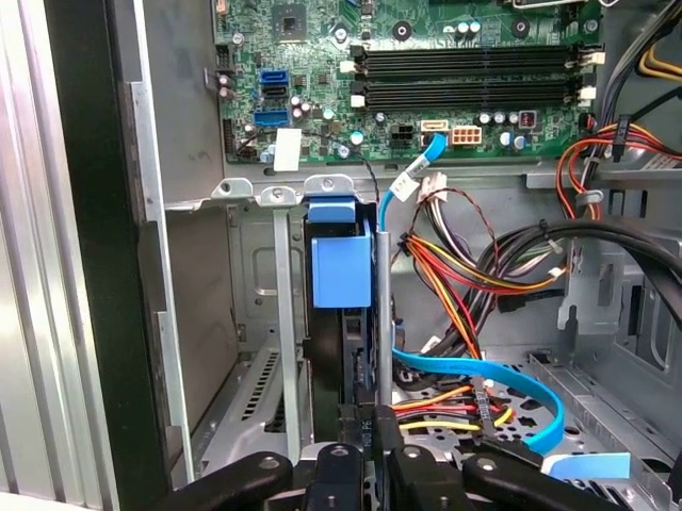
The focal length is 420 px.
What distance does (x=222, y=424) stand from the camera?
0.690ft

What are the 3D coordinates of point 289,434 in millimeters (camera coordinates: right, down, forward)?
(-21, 70, 169)

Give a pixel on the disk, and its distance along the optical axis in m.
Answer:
(347, 319), 0.163 m

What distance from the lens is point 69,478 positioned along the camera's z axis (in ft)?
1.17

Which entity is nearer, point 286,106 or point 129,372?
point 129,372

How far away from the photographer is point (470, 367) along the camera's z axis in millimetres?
202

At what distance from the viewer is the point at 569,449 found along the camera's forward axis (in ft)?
0.70

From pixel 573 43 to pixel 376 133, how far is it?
13.2cm

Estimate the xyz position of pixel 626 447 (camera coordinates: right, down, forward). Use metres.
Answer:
(0.136, 0.089, 0.198)

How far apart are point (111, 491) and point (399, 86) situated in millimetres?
400

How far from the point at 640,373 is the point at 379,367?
16.9 cm

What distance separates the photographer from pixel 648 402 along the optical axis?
0.759 ft

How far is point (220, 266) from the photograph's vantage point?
0.931 feet

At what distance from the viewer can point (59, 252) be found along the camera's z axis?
31.9 centimetres

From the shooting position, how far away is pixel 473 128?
0.26m

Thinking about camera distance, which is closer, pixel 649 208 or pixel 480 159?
pixel 649 208

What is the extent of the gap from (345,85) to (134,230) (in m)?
0.18

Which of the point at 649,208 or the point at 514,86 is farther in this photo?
the point at 514,86
